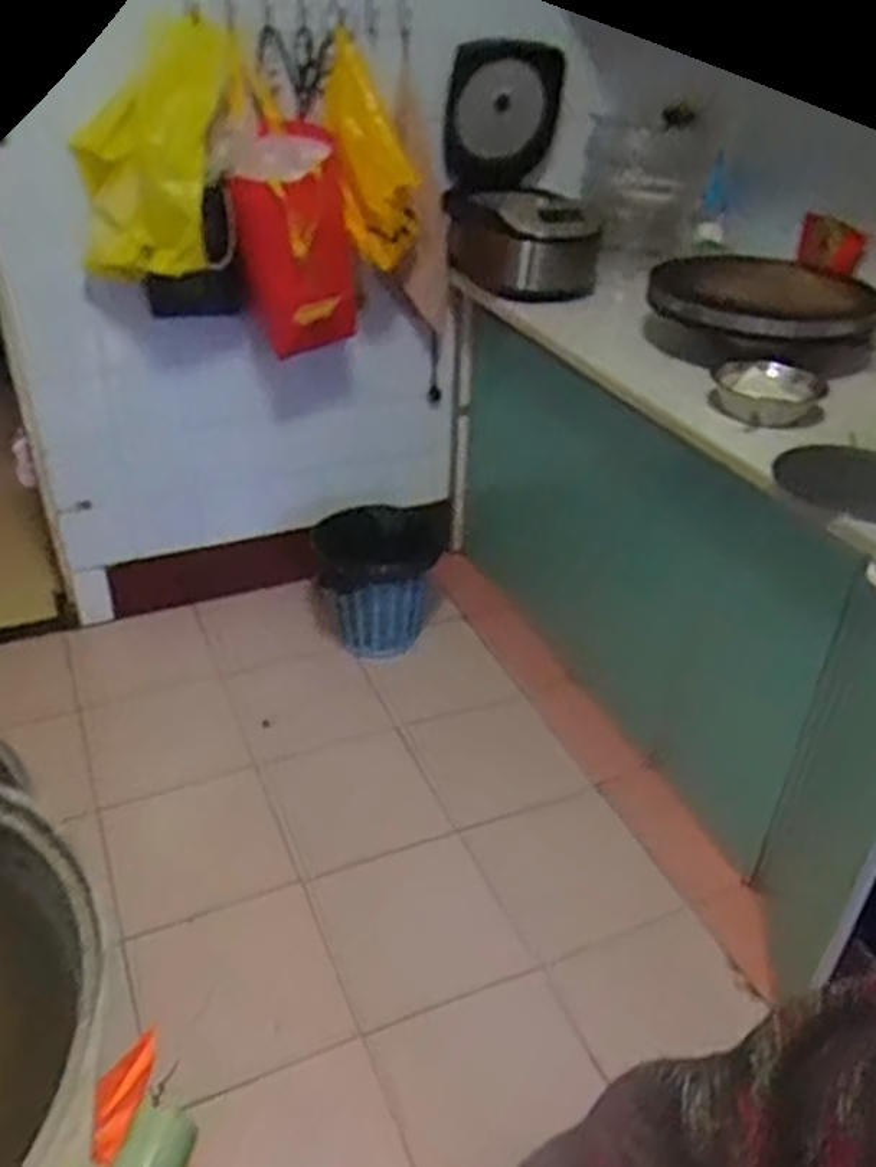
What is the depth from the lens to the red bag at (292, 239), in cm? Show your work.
Opposite edges: (266, 125), (313, 350)
Real size across the view ≈ 39.9 cm
Size in pixels = √((313 - 266)² + (350 - 125)²) = 230 px
Focal length ≈ 910 px
Depth = focal length · real size / size in pixels = 910 · 39.9 / 230 = 157.9 cm
